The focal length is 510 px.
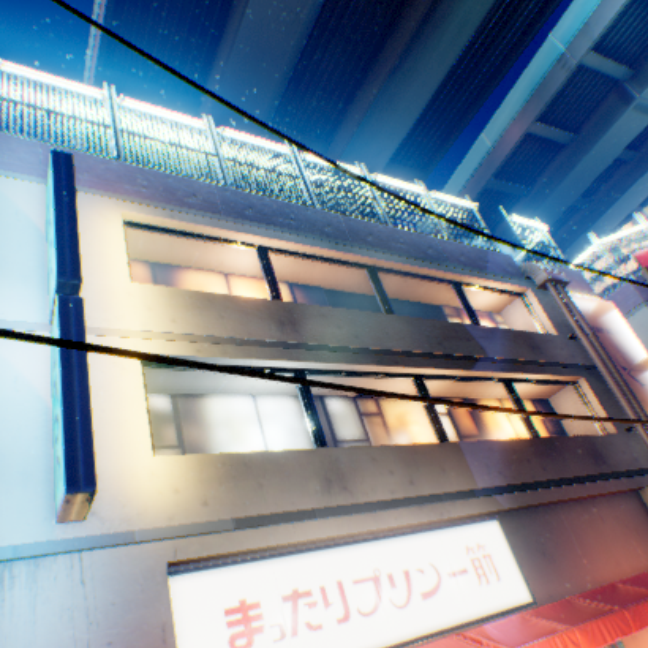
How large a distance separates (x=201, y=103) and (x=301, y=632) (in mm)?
22092

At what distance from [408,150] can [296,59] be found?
954 centimetres

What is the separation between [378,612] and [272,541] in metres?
1.89

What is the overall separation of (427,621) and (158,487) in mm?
4357

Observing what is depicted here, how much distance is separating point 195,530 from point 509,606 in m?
5.41

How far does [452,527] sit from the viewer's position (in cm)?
835

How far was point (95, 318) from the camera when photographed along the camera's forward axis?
7.26 m

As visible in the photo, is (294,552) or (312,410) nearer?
(294,552)

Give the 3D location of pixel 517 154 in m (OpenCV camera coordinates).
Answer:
(10.64, -9.15, 29.83)

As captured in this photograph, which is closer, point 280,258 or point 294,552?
point 294,552

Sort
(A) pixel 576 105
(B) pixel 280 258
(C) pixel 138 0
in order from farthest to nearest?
(A) pixel 576 105, (C) pixel 138 0, (B) pixel 280 258

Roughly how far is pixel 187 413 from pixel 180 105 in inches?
729

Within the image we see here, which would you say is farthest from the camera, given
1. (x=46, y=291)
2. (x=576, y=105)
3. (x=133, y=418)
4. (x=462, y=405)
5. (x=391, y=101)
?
(x=576, y=105)

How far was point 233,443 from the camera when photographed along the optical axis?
27.0ft

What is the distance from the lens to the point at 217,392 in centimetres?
874

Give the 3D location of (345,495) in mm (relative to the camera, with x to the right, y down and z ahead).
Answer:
(317, 2621, 7413)

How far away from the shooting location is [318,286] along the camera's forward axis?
472 inches

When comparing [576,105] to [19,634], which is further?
[576,105]

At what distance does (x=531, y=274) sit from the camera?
15.4 m

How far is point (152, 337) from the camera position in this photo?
7532 millimetres

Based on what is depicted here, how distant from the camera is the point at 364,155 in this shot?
26.1 m

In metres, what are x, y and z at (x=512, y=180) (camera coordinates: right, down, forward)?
(10.99, -8.13, 31.39)

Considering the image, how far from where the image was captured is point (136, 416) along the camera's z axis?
21.6 ft
